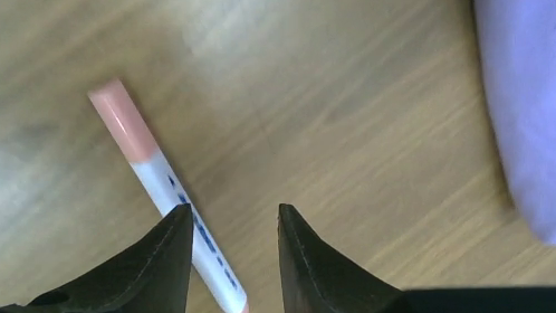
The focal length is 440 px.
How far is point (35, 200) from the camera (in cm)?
16.7
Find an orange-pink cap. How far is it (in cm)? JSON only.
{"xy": [125, 122], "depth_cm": 16.1}
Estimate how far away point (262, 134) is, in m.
0.184
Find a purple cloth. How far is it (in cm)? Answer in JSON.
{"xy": [545, 54], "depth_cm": 17.6}
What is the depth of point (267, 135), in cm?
18.5
